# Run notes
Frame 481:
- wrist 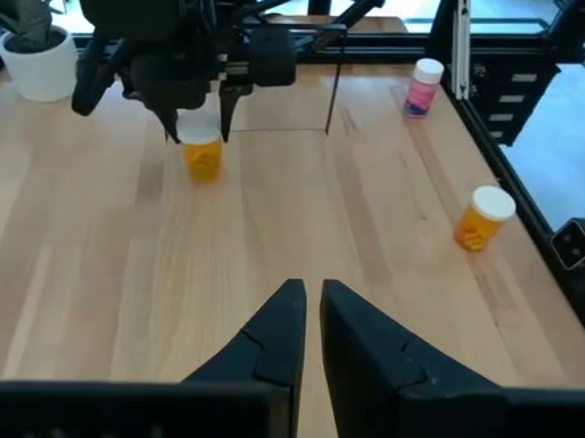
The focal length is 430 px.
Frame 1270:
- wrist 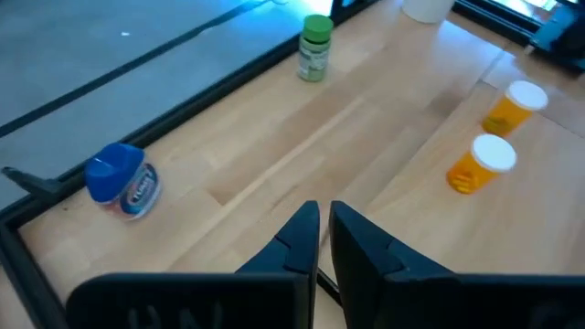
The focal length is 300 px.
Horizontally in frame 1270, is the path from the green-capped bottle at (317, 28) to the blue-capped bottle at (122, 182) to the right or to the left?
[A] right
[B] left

[B]

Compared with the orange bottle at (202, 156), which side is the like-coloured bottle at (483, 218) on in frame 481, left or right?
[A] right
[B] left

[A]

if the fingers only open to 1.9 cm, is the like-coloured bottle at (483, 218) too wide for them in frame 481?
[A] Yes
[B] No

[A]

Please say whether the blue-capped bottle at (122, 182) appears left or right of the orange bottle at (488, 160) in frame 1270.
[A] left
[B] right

[A]

